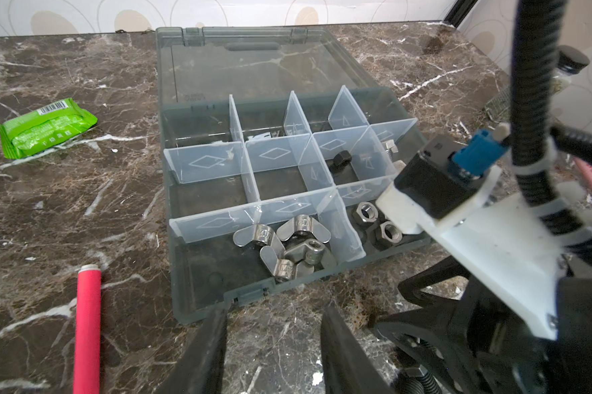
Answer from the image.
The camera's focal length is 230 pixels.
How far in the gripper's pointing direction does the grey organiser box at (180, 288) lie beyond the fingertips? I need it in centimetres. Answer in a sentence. Along the tool axis, the grey organiser box at (180, 288) sits beyond the tool tip by 6.4cm.
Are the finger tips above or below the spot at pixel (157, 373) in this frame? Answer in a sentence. In the frame, the finger tips are above the spot at pixel (157, 373).
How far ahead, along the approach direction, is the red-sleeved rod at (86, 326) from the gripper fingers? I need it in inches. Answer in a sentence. Moving straight along its axis, the tool tip reaches the level of the red-sleeved rod at (86, 326) after 2.0in.
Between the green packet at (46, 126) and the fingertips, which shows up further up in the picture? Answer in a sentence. The green packet at (46, 126) is further up in the picture.
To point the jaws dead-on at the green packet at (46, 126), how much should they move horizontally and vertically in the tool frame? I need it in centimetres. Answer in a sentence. The sideways and vertical offset from the gripper's axis to the green packet at (46, 126) is 23.8cm to the left and 3.8cm up.
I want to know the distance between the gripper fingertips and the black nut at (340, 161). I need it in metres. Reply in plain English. Straight-line range from the fingertips to the black nut at (340, 161): 0.218m.
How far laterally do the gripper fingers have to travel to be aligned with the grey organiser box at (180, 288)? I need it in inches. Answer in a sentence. The left/right displacement of the grey organiser box at (180, 288) relative to the tool tip is 2.8in to the left.
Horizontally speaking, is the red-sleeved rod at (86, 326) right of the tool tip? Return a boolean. False
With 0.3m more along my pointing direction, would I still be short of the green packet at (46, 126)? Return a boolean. False
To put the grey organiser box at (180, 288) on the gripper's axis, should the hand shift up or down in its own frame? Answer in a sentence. In the gripper frame, the vertical direction toward the grey organiser box at (180, 288) is down.
